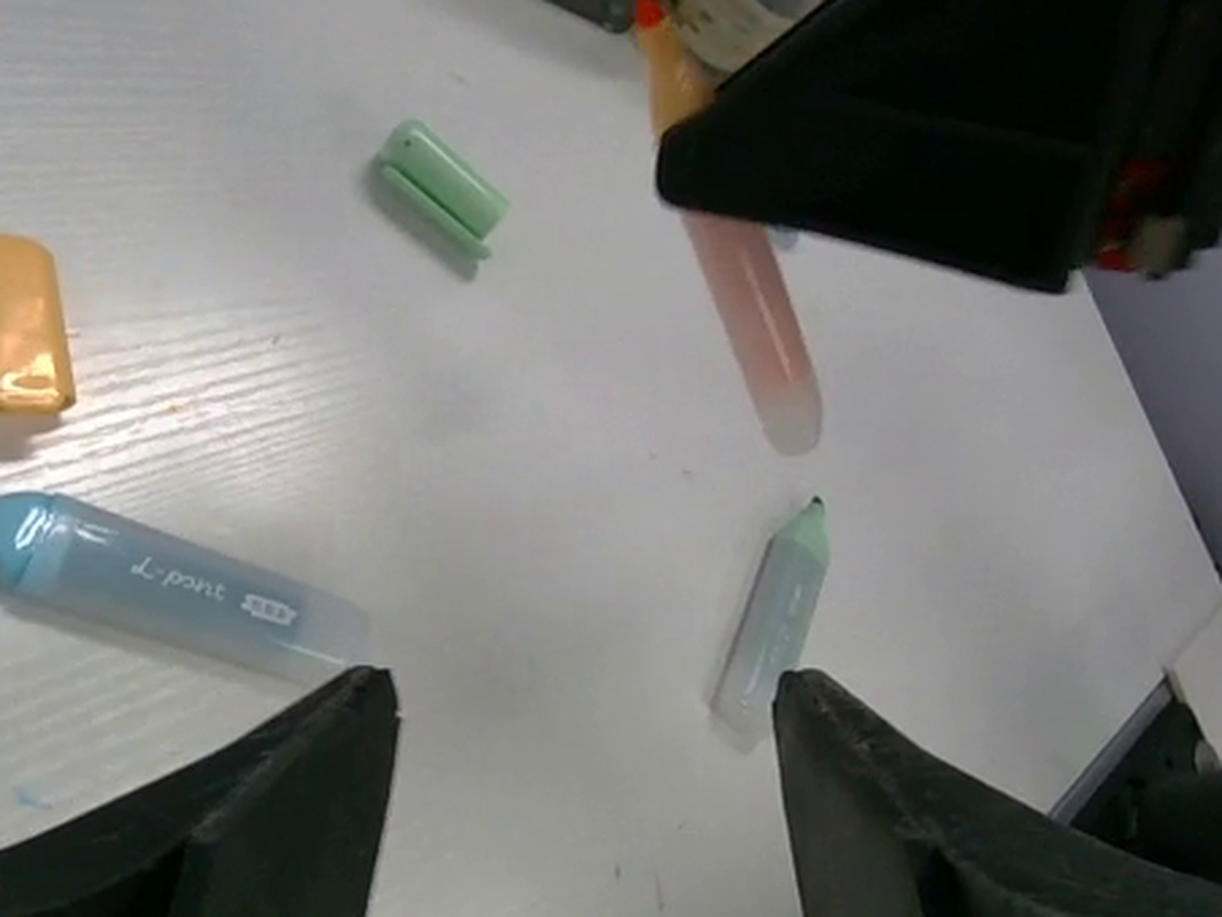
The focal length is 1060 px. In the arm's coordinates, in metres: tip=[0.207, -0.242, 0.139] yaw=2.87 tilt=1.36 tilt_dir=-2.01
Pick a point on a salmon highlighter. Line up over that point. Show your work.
Salmon highlighter: pixel (734, 247)
Going straight down, the gripper lands at: (251, 825)
Error right in the image ≈ 0.043 m
Error up in the image ≈ 0.104 m
Image right, in the arm's axes = (cos(yaw), sin(yaw)) = (cos(2.87), sin(2.87)) = (-0.963, 0.268)
Image up, in the arm's axes = (-sin(yaw), cos(yaw)) = (-0.268, -0.963)
Move = error right × image right + error up × image up = 0.043 × (-0.963, 0.268) + 0.104 × (-0.268, -0.963) = (-0.069, -0.089) m
New position = tip + move = (0.207, -0.242) + (-0.069, -0.089) = (0.138, -0.331) m
Length of the move = √((-0.069)² + (-0.089)²) = 0.113 m
Lined up to begin with (within 0.02 m)? 0.113 ≥ 0.02, so no
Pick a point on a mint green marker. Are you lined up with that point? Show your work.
Mint green marker: pixel (793, 569)
Going straight down, the gripper lands at: (251, 825)
Error right in the image ≈ 0.178 m
Error up in the image ≈ 0.107 m
Image right, in the arm's axes = (cos(yaw), sin(yaw)) = (cos(2.87), sin(2.87)) = (-0.963, 0.268)
Image up, in the arm's axes = (-sin(yaw), cos(yaw)) = (-0.268, -0.963)
Move = error right × image right + error up × image up = 0.178 × (-0.963, 0.268) + 0.107 × (-0.268, -0.963) = (-0.200, -0.055) m
New position = tip + move = (0.207, -0.242) + (-0.200, -0.055) = (0.007, -0.297) m
Length of the move = √((-0.200)² + (-0.055)²) = 0.207 m
Lined up (within 0.02 m)? 0.207 ≥ 0.02, so no
